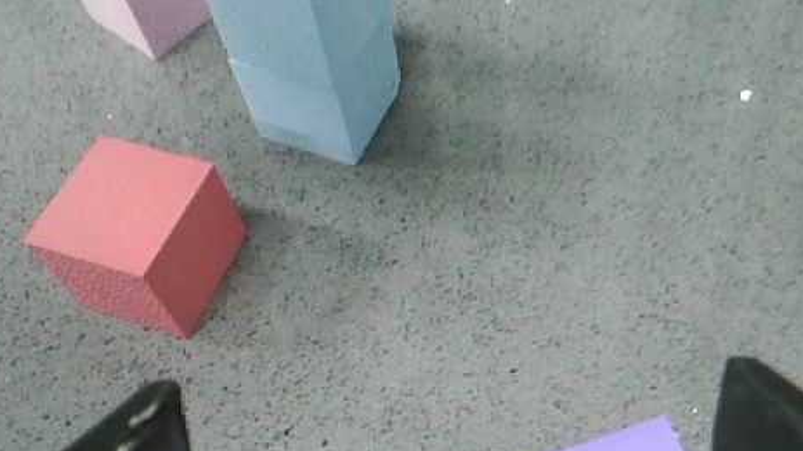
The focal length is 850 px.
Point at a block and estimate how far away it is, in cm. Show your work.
Pixel: (143, 233)
Edges: (63, 187), (223, 275)
Size in the image = sqrt((223 - 63)**2 + (275 - 187)**2) = 183 px
Physical size ~ 8.2 cm
Distance from the camera = focal length * physical size / size in the image = 850 * 8.2 / 183 = 38.1 cm
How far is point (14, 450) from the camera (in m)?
0.381
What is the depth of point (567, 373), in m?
0.383
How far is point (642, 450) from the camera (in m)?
0.301
